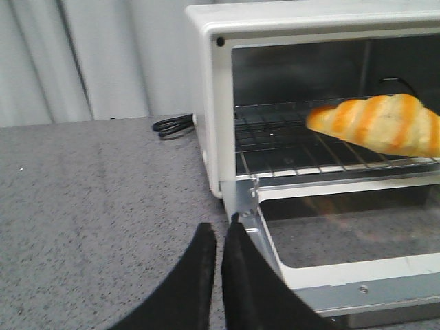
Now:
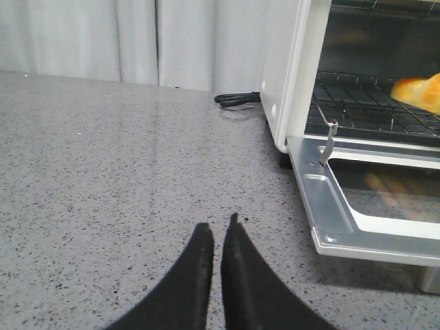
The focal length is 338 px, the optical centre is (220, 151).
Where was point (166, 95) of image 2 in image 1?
[102, 132]
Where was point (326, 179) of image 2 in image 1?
[257, 231]
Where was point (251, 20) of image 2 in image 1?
[174, 41]
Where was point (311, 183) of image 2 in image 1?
hidden
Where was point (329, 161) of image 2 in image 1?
[260, 204]
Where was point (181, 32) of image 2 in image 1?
[104, 65]
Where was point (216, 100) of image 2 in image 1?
[154, 129]
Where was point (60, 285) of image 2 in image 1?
out of view
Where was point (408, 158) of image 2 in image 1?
[329, 184]
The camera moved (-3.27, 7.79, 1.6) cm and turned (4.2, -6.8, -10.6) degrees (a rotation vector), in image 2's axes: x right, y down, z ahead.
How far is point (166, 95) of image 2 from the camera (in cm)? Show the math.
Match in image 1: (102, 132)
Lens distortion: small
Without the rotation = (102, 132) rotated by (-4.2, 6.8, 10.6) degrees = (149, 140)
Shift in y = 140 - 95 = 45 px
Pixels from centre = 140 - 151 = -11 px
Depth = (focal length * move down - pixels from centre * move ahead) / shift = (338 * 7.79 - (-11) * 1.6) / 45 = (2633.02 - (-17.6)) / 45 = 2650.62 / 45 = 58.9 cm
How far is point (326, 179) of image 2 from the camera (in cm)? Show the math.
Match in image 1: (257, 231)
Lens distortion: small
Without the rotation = (257, 231) rotated by (-4.2, 6.8, 10.6) degrees = (281, 269)
Shift in y = 269 - 179 = 90 px
Pixels from centre = 269 - 151 = 118 px
Depth = (focal length * move down - pixels from centre * move ahead) / shift = (338 * 7.79 - 118 * 1.6) / 90 = (2633.02 - 188.8) / 90 = 2444.22 / 90 = 27.2 cm
